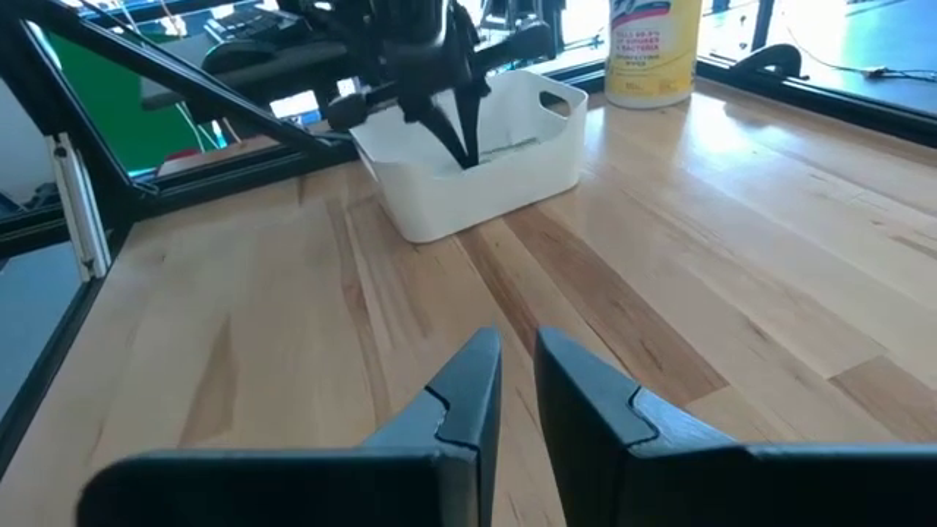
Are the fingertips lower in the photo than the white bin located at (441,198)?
yes
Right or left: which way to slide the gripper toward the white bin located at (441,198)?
left
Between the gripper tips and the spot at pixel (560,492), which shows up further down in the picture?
the spot at pixel (560,492)
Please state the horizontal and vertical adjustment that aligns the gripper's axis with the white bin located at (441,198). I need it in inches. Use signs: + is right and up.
-1.6, -1.1
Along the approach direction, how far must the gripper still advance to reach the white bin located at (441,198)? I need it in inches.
11.1
